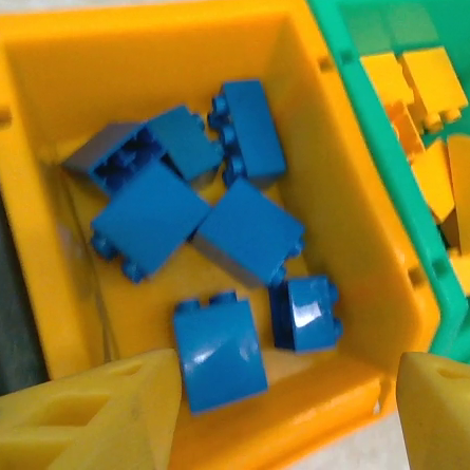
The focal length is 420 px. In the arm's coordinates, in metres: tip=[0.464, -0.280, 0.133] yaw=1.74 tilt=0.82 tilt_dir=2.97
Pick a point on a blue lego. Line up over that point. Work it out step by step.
Blue lego: pixel (219, 345)
Going straight down, the gripper lands at: (221, 361)
Offset right in the image ≈ -0.001 m
Offset up in the image ≈ 0.006 m
Image right, in the arm's axes = (cos(yaw), sin(yaw)) = (cos(1.74), sin(1.74)) = (-0.168, 0.986)
Image up, in the arm's axes = (-sin(yaw), cos(yaw)) = (-0.986, -0.168)
Move = offset right × image right + offset up × image up = -0.001 × (-0.168, 0.986) + 0.006 × (-0.986, -0.168) = (-0.006, -0.002) m
New position = tip + move = (0.464, -0.280) + (-0.006, -0.002) = (0.458, -0.282) m
Length of the move = √((-0.006)² + (-0.002)²) = 0.006 m
Lined up already (within 0.02 m)? 0.006 < 0.02, so yes
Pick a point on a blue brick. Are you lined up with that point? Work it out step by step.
Blue brick: pixel (155, 213)
Going straight down, the gripper lands at: (221, 361)
Offset right in the image ≈ -0.031 m
Offset up in the image ≈ 0.058 m
Image right, in the arm's axes = (cos(yaw), sin(yaw)) = (cos(1.74), sin(1.74)) = (-0.168, 0.986)
Image up, in the arm's axes = (-sin(yaw), cos(yaw)) = (-0.986, -0.168)
Move = offset right × image right + offset up × image up = -0.031 × (-0.168, 0.986) + 0.058 × (-0.986, -0.168) = (-0.052, -0.040) m
New position = tip + move = (0.464, -0.280) + (-0.052, -0.040) = (0.412, -0.320) m
Length of the move = √((-0.052)² + (-0.040)²) = 0.066 m
Lined up (within 0.02 m)? 0.066 ≥ 0.02, so no
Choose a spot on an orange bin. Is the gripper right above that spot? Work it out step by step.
Orange bin: pixel (54, 74)
Going straight down, the gripper lands at: (221, 361)
Offset right in the image ≈ -0.070 m
Offset up in the image ≈ 0.096 m
Image right, in the arm's axes = (cos(yaw), sin(yaw)) = (cos(1.74), sin(1.74)) = (-0.168, 0.986)
Image up, in the arm's axes = (-sin(yaw), cos(yaw)) = (-0.986, -0.168)
Move = offset right × image right + offset up × image up = -0.070 × (-0.168, 0.986) + 0.096 × (-0.986, -0.168) = (-0.083, -0.085) m
New position = tip + move = (0.464, -0.280) + (-0.083, -0.085) = (0.381, -0.365) m
Length of the move = √((-0.083)² + (-0.085)²) = 0.119 m
Lined up (within 0.02 m)? 0.119 ≥ 0.02, so no
